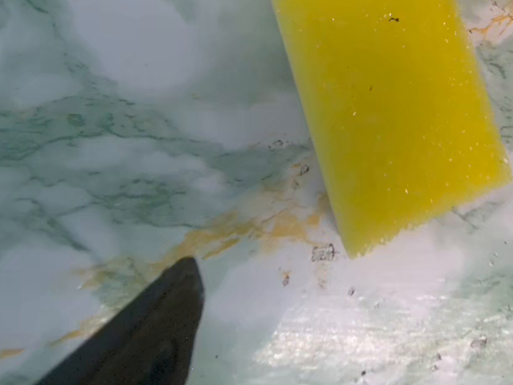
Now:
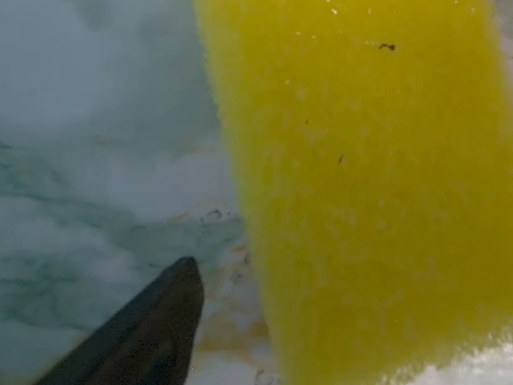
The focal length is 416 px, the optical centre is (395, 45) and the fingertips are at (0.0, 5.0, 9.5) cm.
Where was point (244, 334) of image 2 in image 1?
[303, 222]
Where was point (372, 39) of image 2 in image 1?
[385, 15]
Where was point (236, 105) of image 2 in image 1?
[303, 58]
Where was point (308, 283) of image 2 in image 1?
[356, 166]
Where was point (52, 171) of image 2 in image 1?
[164, 119]
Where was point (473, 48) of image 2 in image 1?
[445, 20]
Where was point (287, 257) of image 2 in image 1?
[341, 152]
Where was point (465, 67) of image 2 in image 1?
[441, 32]
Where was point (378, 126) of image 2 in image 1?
[393, 70]
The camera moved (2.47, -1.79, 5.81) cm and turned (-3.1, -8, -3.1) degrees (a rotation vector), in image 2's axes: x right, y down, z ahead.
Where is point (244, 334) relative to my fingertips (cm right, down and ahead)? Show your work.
In image 1: (303, 222)
Lens distortion: small
With the camera's turn undone = (303, 222) rotated by (3.1, 8, 3.1) degrees = (355, 189)
Parallax in y = 189 - 334 = -145 px
Pixels from centre = 189 - 45 = 144 px
Depth = (focal length * move down - pixels from centre * move ahead) / parallax = (416 * (-1.79) - 144 * 5.81) / (-145) = (-744.64 - 836.64) / (-145) = -1581.28 / (-145) = 10.9 cm
Right of the camera ≈ -4.0 cm
Down from the camera ≈ 7.1 cm
From the fingertips = (right, down, depth) - fingertips = (-4.0, 7.1, 10.9) - (0.0, 5.0, 9.5) = (-4.0, 2.1, 1.4) cm
Is that point where the fingertips would close? no
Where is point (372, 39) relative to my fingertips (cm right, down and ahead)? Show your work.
In image 1: (385, 15)
Lens distortion: small
With the camera's turn undone = (385, 15) rotated by (3.1, 8, 3.1) degrees = (446, -7)
Parallax in x = 446 - 372 = 74 px
Pixels from centre = 446 - 395 = 51 px
Depth = (focal length * move right - pixels from centre * move ahead) / parallax = (416 * 2.47 - 51 * 5.81) / 74 = (1027.52 - 296.31) / 74 = 731.21 / 74 = 9.9 cm
Right of the camera = (x - centre x) * depth / focal length = (372 - 395) * 9.9 / 416 = -0.5 cm
Down from the camera = (y - centre y) * depth / focal length = (39 - 45) * 9.9 / 416 = -0.1 cm
From the fingertips = (right, down, depth) - fingertips = (-0.5, -0.1, 9.9) - (0.0, 5.0, 9.5) = (-0.5, -5.1, 0.4) cm
Is that point where the fingertips would close? no
